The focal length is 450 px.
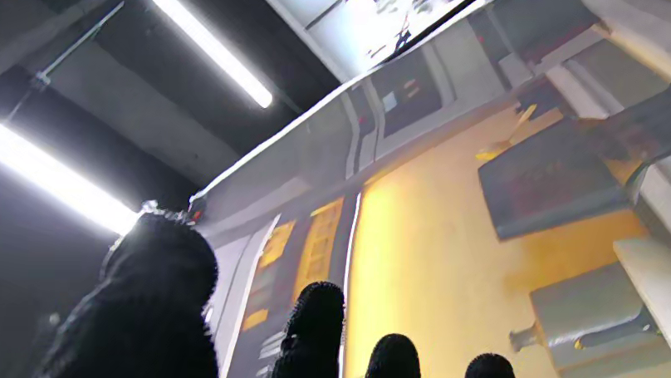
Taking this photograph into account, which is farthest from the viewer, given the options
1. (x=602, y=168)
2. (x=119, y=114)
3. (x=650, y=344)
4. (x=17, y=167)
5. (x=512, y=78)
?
(x=119, y=114)

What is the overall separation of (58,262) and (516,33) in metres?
2.79

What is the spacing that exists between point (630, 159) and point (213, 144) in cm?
358.1

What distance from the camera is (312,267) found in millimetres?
681

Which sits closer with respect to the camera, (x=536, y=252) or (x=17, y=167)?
(x=536, y=252)

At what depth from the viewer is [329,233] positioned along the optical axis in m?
0.71

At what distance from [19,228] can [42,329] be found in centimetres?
56.4

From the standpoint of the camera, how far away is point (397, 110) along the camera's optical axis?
827mm

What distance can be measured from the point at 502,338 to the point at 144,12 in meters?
3.83

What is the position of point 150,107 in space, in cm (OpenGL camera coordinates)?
(-132.5, 58.7, -347.4)

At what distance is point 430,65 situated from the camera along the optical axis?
0.86 m

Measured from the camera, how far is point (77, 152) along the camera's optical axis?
3.05 meters

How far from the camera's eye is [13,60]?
2.86 meters

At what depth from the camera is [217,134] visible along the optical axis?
12.536 ft

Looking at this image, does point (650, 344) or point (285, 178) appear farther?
point (285, 178)

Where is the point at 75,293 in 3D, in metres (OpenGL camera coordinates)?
(-1.467, -0.600, -2.736)

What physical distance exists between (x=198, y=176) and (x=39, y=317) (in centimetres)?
140.4

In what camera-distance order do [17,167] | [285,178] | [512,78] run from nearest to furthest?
[512,78] → [285,178] → [17,167]

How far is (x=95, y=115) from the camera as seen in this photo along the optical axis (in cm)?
318.9

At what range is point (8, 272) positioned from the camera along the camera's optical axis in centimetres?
256.6

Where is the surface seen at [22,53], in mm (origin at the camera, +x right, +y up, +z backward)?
(-1839, 798, -2903)

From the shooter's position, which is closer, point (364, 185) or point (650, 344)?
point (650, 344)

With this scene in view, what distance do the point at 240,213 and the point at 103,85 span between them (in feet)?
9.17
